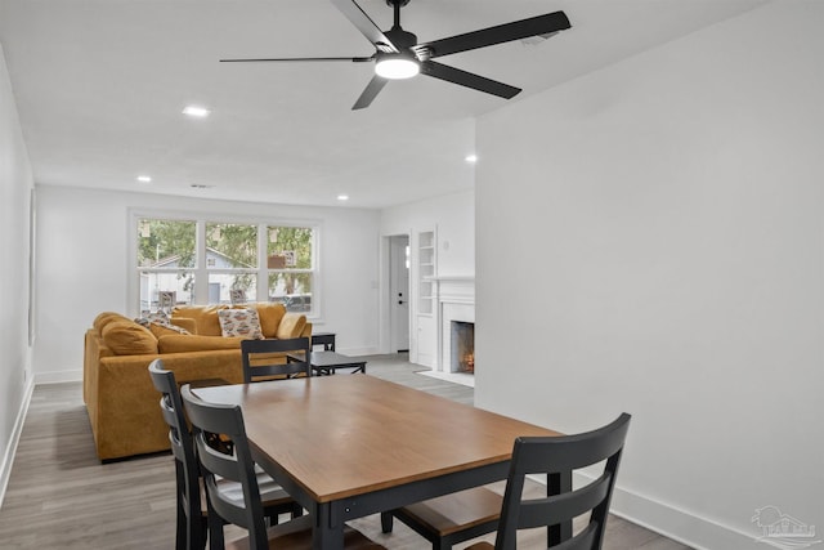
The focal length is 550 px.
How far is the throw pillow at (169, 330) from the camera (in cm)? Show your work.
Edges: (148, 328), (192, 334)
Actual size ≈ 36.8 cm
Apparent size = sqrt((192 - 148)^2 + (334 - 328)^2) = 44 px
Distance = focal length * actual size / apparent size = 550 * 36.8 / 44 = 460.0 cm
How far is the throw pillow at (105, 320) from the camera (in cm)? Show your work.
Edges: (92, 329), (125, 316)
Actual size ≈ 30.8 cm
Apparent size = sqrt((125 - 92)^2 + (329 - 316)^2) = 35 px
Distance = focal length * actual size / apparent size = 550 * 30.8 / 35 = 484.0 cm
